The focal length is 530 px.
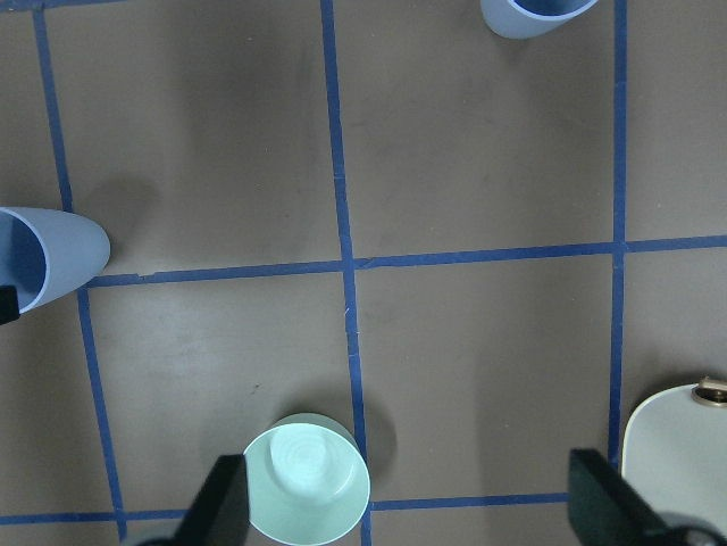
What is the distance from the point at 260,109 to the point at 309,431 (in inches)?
11.60

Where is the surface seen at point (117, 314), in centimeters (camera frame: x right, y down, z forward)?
(-22.9, 3.8, 48.7)

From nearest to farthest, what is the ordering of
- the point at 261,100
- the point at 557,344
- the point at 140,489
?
the point at 261,100 → the point at 557,344 → the point at 140,489

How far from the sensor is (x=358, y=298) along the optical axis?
476mm

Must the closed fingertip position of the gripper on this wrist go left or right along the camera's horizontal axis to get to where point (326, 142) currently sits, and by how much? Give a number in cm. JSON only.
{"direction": "left", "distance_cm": 4.5}

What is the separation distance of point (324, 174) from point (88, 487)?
388 mm

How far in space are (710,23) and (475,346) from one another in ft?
1.073

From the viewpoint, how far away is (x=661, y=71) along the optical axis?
0.431 metres

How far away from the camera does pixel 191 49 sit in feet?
1.442

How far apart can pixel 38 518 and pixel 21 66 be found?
1.424 feet

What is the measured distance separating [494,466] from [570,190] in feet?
0.871

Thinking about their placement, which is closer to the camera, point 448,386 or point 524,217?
point 524,217

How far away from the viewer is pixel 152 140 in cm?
45.5

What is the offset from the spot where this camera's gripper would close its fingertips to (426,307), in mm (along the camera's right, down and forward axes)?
(43, -26, 316)

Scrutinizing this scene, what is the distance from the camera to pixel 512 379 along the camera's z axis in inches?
19.13

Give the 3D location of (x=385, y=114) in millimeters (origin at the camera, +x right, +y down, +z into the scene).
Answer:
(17, -133, 445)

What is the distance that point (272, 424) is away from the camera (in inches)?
19.81

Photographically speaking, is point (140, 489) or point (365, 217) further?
point (140, 489)

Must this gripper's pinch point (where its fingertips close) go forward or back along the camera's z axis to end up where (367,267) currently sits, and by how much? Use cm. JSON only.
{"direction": "forward", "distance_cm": 31.1}

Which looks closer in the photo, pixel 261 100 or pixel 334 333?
pixel 261 100

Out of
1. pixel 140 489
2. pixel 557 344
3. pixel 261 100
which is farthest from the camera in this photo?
pixel 140 489

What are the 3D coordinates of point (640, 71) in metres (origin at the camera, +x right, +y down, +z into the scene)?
(0.225, -0.165, 0.431)

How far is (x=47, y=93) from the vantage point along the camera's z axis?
450 millimetres

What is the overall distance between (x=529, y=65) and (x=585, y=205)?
12.6 cm

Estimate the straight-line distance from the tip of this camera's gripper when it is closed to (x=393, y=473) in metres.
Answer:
0.374

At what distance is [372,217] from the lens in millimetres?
462

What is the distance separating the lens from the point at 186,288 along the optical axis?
1.574 ft
